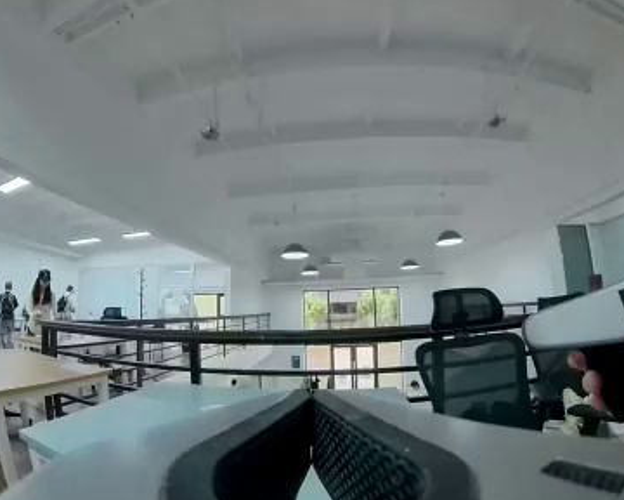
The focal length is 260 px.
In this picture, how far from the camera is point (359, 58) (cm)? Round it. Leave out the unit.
242

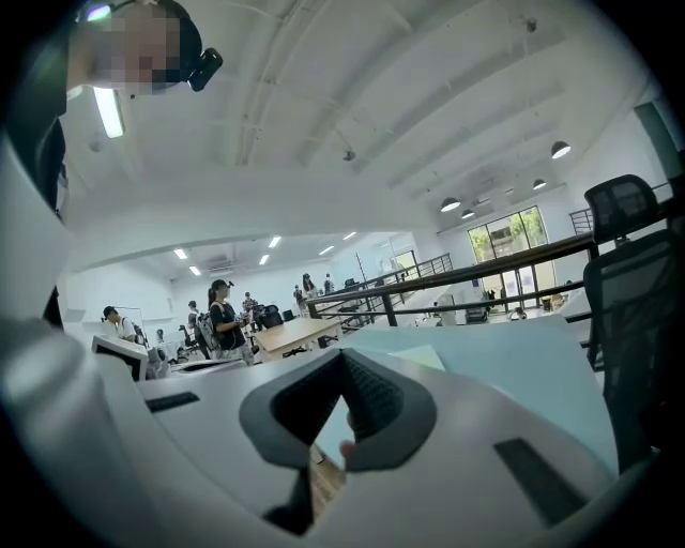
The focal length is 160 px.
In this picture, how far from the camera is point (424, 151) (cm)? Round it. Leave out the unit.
329

